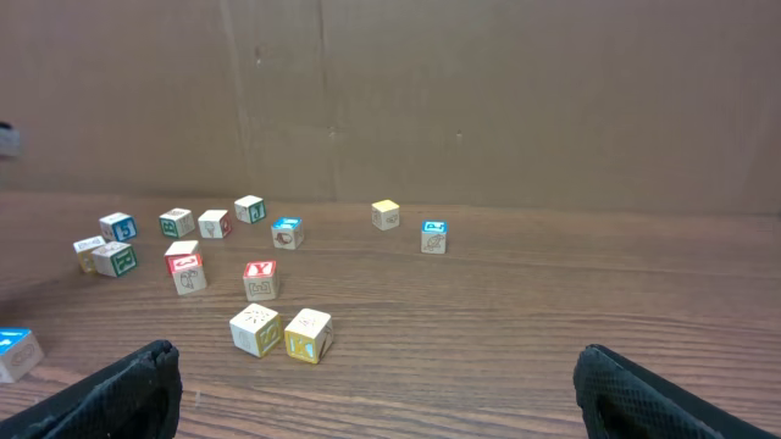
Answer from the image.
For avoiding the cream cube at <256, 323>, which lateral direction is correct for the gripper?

right

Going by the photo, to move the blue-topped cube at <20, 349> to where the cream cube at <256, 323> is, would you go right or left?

right

